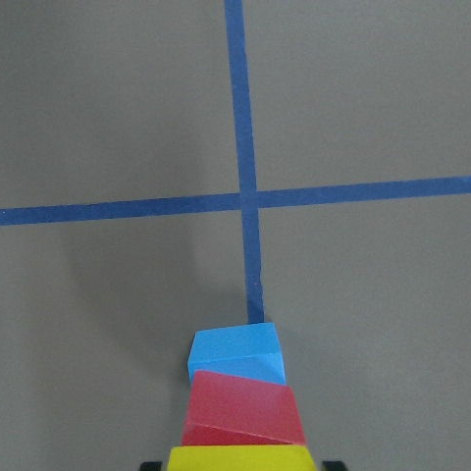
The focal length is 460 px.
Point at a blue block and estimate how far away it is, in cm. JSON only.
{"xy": [236, 352], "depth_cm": 23.3}
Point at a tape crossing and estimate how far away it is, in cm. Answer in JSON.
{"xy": [245, 201], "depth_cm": 26.7}
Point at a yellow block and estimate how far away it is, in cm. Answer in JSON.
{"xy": [241, 457], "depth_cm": 15.7}
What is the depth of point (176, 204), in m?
0.269
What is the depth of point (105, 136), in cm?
26.5
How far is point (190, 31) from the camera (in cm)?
25.5
